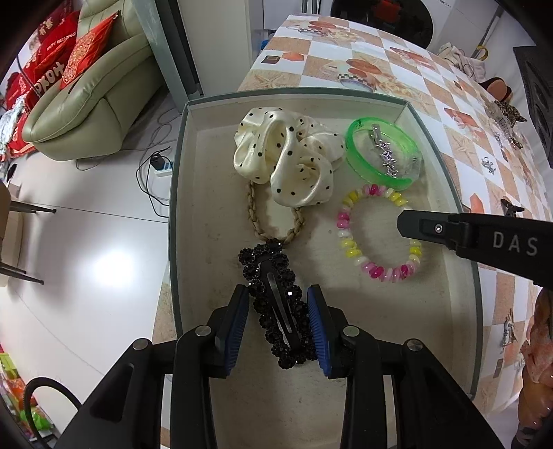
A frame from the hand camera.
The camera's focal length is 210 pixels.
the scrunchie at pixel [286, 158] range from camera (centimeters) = 10.6
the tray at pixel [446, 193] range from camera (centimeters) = 13.8
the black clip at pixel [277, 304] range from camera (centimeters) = 11.6
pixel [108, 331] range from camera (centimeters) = 62.0
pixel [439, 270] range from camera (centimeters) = 14.3
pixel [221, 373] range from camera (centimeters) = 6.3
